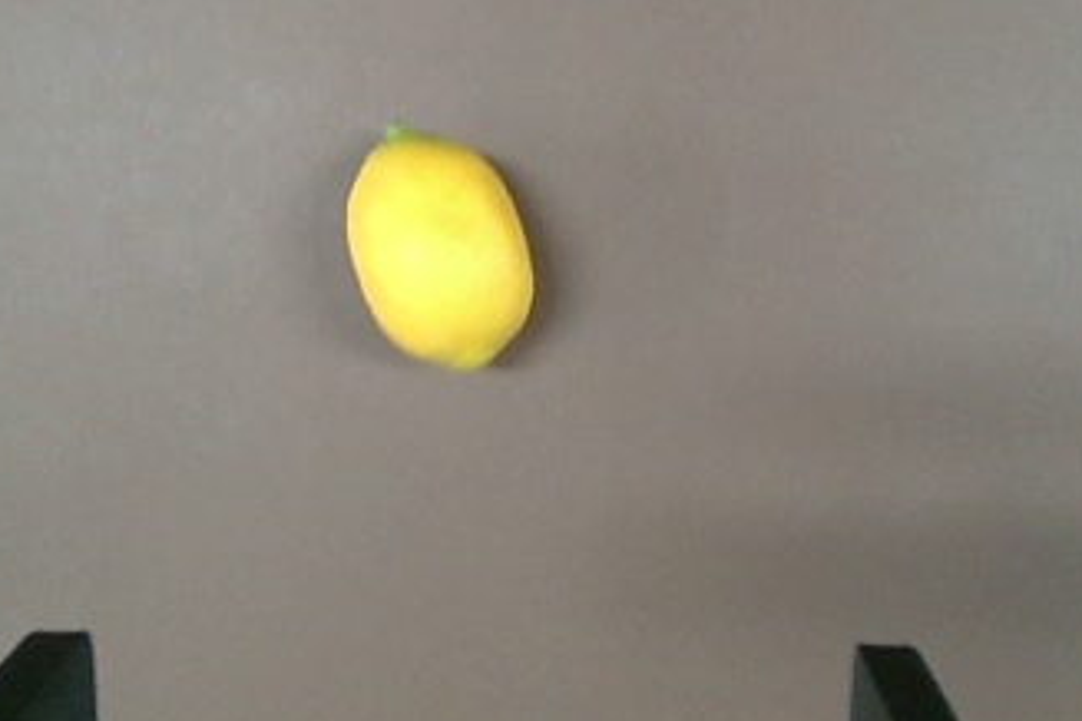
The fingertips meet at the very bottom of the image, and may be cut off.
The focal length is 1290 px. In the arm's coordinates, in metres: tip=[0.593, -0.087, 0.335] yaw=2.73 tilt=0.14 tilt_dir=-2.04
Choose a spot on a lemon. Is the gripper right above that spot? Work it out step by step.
Lemon: at (438, 249)
Going straight down, the gripper lands at: (527, 424)
Offset right in the image ~ -0.028 m
Offset up in the image ~ 0.066 m
Image right, in the arm's axes = (cos(yaw), sin(yaw)) = (cos(2.73), sin(2.73)) = (-0.916, 0.400)
Image up, in the arm's axes = (-sin(yaw), cos(yaw)) = (-0.400, -0.916)
Move = offset right * image right + offset up * image up = -0.028 * (-0.916, 0.400) + 0.066 * (-0.400, -0.916) = (-0.001, -0.072) m
Goal = tip + move = (0.593, -0.087) + (-0.001, -0.072) = (0.592, -0.159) m
Length of the move = sqrt((-0.001)**2 + (-0.072)**2) = 0.072 m
Lined up (within 0.02 m)? 0.072 >= 0.02, so no
